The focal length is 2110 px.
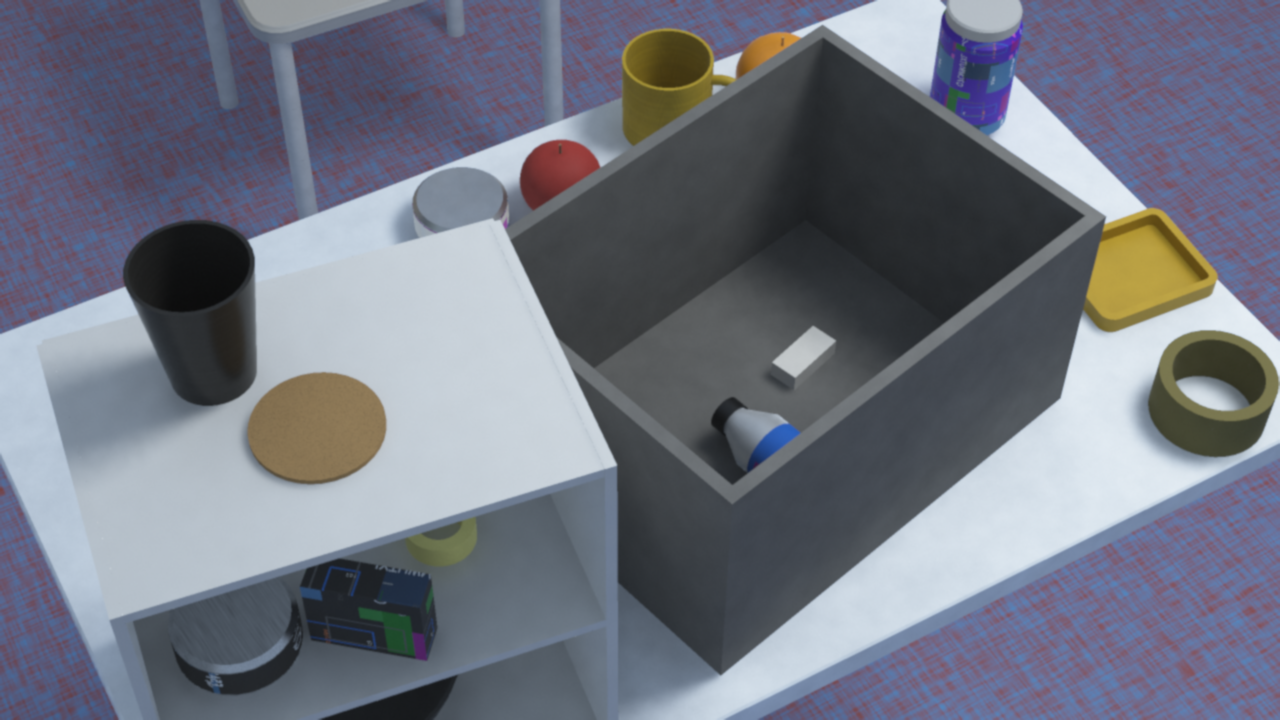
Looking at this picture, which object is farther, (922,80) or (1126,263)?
(922,80)

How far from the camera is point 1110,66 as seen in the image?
331.8cm

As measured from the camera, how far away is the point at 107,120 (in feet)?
10.59

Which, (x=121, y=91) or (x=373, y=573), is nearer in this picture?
(x=373, y=573)

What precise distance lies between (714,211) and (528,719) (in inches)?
18.50

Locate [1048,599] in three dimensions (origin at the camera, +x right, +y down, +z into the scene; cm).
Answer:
(51.8, 30.4, 267.2)

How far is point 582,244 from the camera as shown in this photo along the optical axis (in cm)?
166.1

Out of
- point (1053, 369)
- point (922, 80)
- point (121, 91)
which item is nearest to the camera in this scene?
point (1053, 369)

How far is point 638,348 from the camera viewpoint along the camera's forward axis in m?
1.80

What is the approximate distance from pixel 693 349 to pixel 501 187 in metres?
0.24

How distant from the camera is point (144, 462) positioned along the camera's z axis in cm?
129.3

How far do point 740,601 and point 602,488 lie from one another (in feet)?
0.86

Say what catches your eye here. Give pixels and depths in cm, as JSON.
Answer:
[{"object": "tray", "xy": [1144, 271], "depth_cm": 186.3}, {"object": "block", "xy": [803, 357], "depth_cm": 177.5}]

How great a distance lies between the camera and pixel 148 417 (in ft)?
4.32

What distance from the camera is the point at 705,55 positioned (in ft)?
6.36

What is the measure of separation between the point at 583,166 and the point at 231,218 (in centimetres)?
135.2

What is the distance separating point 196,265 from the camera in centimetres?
130.9

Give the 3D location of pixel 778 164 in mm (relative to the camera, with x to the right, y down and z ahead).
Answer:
(119, -168, 1807)
